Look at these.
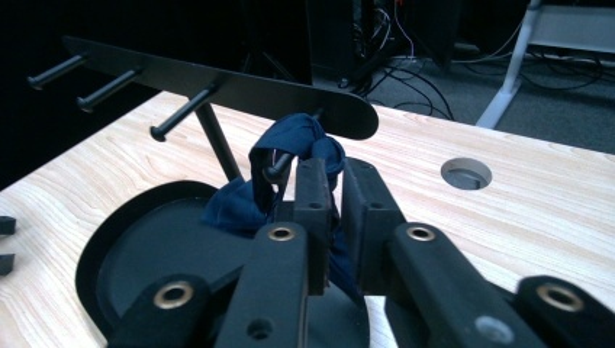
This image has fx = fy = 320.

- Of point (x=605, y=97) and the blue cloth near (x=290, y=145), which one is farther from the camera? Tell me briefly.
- I'd go with point (x=605, y=97).
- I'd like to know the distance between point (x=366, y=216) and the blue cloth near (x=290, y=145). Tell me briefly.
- roughly 0.040 meters
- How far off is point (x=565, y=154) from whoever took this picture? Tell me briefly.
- About 0.328 meters from the camera.
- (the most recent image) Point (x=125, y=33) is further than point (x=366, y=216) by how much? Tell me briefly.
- About 0.940 meters.
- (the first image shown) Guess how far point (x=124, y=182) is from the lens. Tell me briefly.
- 0.424 meters.
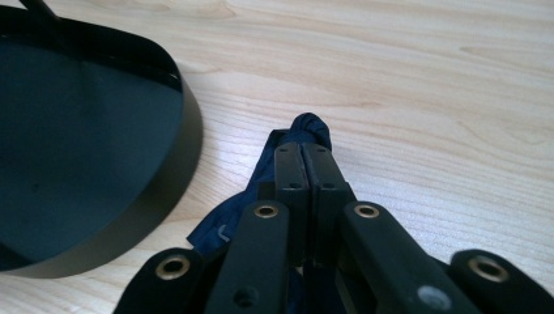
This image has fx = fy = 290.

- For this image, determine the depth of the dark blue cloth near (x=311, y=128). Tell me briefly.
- I'd say 0.159 meters.
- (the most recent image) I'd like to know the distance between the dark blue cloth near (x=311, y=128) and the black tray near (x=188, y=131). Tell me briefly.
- roughly 0.067 meters
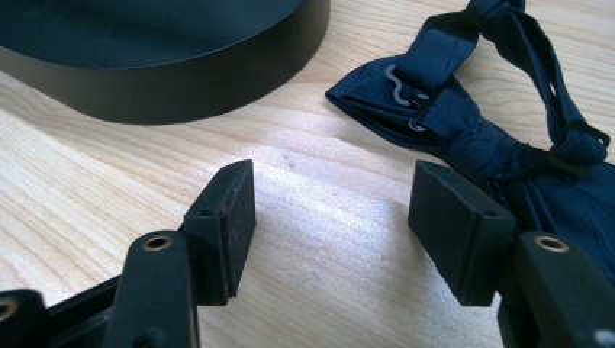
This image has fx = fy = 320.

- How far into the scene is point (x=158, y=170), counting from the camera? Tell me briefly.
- Somewhere near 0.119 meters.
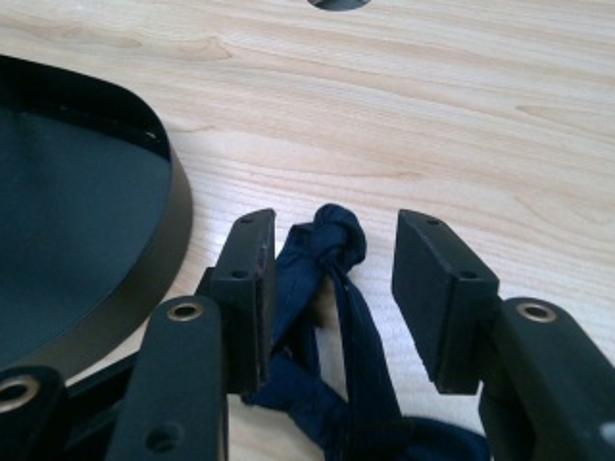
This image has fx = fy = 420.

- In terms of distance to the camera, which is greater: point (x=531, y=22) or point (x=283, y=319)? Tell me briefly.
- It's point (x=531, y=22).
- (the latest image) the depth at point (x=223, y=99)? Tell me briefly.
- Roughly 0.242 meters.
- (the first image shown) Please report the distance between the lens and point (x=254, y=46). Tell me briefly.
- 1.425 meters or so.
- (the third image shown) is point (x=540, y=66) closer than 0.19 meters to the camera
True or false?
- True.
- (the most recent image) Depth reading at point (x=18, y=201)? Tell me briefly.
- Somewhere near 0.208 meters.
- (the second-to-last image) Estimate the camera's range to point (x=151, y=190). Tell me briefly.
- 0.115 meters.
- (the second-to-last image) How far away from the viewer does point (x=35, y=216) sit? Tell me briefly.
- 0.110 meters from the camera.
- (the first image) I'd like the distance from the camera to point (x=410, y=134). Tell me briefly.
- I'd estimate 0.392 meters.
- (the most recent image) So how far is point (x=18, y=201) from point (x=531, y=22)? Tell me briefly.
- Around 0.315 meters.
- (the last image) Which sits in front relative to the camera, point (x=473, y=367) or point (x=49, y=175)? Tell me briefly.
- Pretty sure it's point (x=473, y=367).
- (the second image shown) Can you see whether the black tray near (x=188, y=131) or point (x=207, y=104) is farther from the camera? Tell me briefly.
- Point (x=207, y=104), by depth.
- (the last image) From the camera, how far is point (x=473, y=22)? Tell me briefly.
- Around 0.267 meters.
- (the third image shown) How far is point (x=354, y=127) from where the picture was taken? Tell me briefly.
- Its depth is about 0.128 meters.
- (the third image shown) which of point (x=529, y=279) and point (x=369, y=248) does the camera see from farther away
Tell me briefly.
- Point (x=369, y=248), it's more distant.
